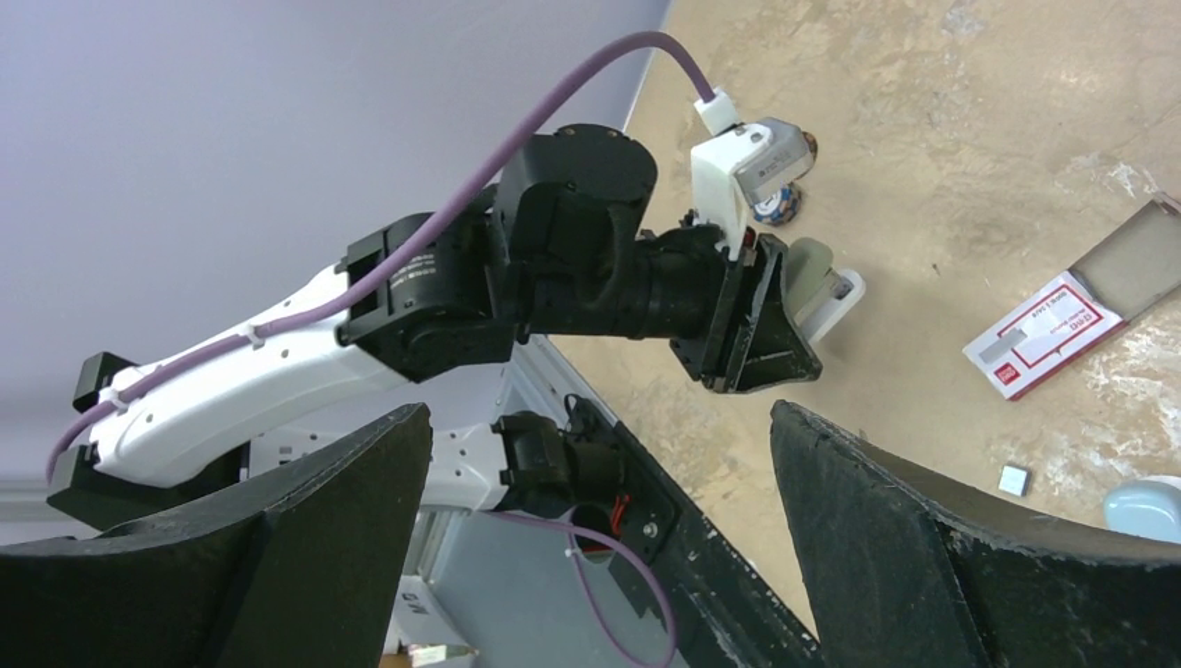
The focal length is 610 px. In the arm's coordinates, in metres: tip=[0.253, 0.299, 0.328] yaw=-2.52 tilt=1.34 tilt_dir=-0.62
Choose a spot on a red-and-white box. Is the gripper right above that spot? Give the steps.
Red-and-white box: at (1060, 323)
Spot straight below the gripper: (1069, 511)
Error right in the picture ≈ 0.025 m
Error up in the picture ≈ 0.097 m
Picture right, in the arm's axes = (cos(yaw), sin(yaw)) = (cos(-2.52), sin(-2.52)) = (-0.813, -0.582)
Picture up, in the arm's axes = (-sin(yaw), cos(yaw)) = (0.582, -0.813)
Move = error right · picture right + error up · picture up = 0.025 · (-0.813, -0.582) + 0.097 · (0.582, -0.813) = (0.036, -0.093) m
New position = tip + move = (0.253, 0.299) + (0.036, -0.093) = (0.289, 0.206) m
Length of the move = √(0.036² + (-0.093)²) = 0.100 m
Lined up (within 0.02 m)? 0.100 ≥ 0.02, so no
